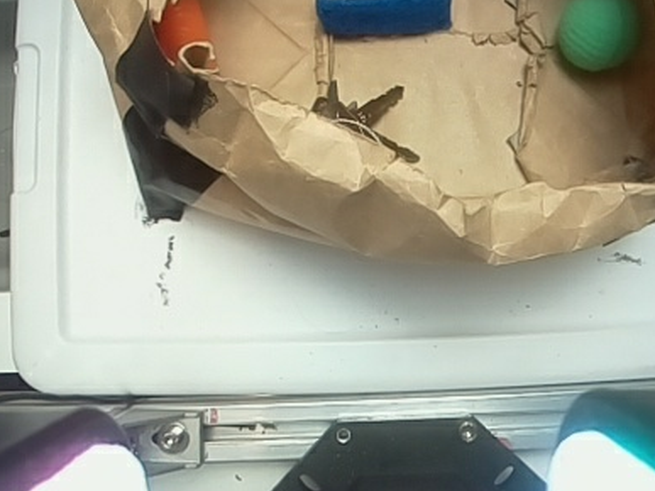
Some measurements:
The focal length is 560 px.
The z-distance from the camera to the spot at [26, 210] is 289 millimetres.
Seen from the camera, the spot at [522, 329] lies at a depth of 281 millimetres.
The spot at [49, 229] and the spot at [403, 293] sit about 186 millimetres from each other.
From the lens, the spot at [137, 353] is about 284 millimetres away.
Between the spot at [26, 210] and the spot at [31, 239], the distance is 16 millimetres.
The distance from the camera to the spot at [403, 293] is 284 millimetres.
From the spot at [137, 353] to the spot at [522, 329] it is 196 millimetres.
